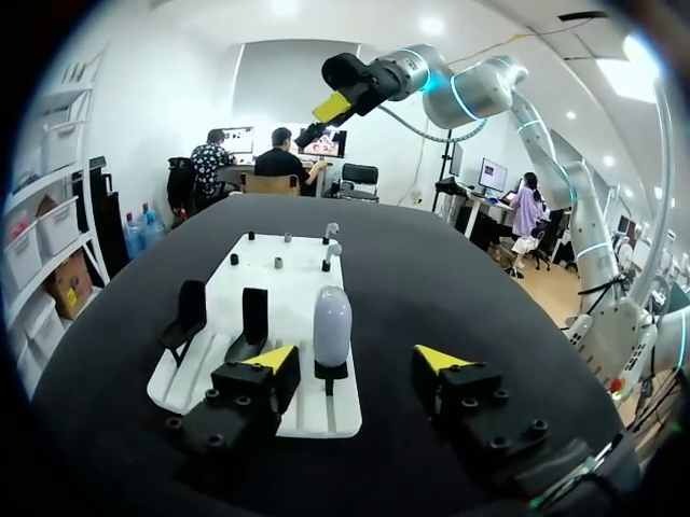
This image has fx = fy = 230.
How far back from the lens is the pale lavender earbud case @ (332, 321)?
roughly 0.13 m
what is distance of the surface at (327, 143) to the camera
roughly 2.24 m
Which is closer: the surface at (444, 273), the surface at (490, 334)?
the surface at (490, 334)
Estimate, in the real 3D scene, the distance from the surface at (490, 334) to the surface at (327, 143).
roughly 2.50 m
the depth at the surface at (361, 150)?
roughly 2.59 m
